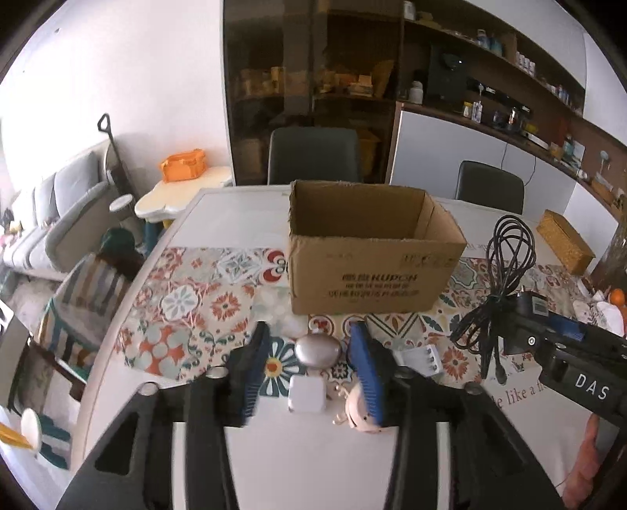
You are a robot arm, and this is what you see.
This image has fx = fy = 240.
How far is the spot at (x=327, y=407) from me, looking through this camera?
264 millimetres, roughly.
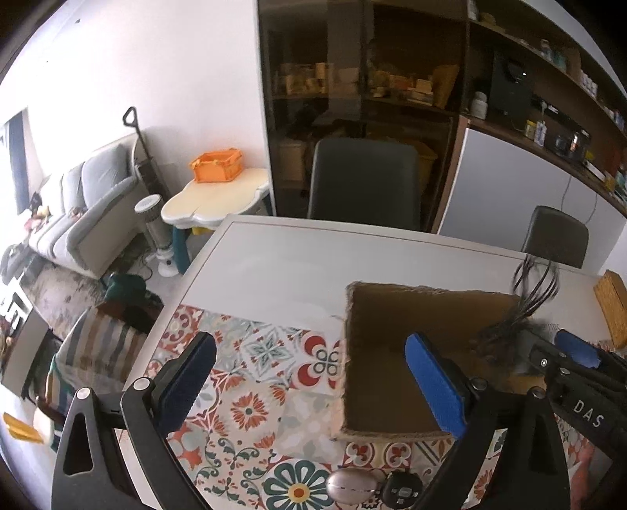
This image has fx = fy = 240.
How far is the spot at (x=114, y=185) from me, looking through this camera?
1335 millimetres, roughly.
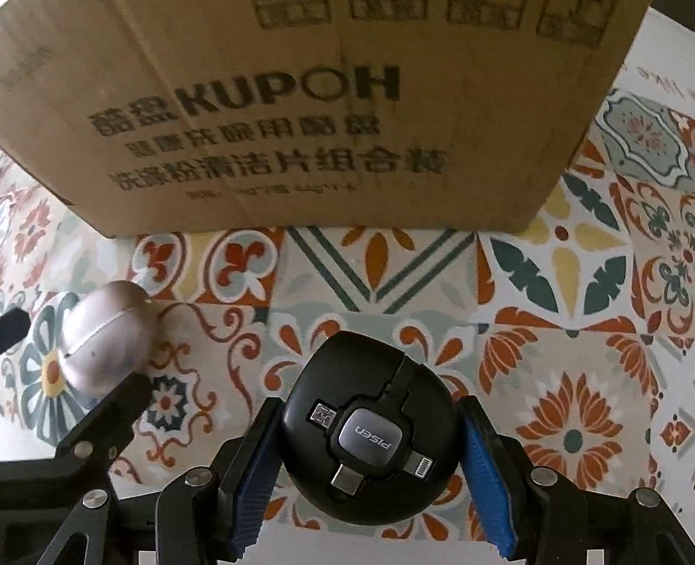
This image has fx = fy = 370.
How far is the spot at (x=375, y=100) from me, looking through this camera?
96 millimetres, roughly.
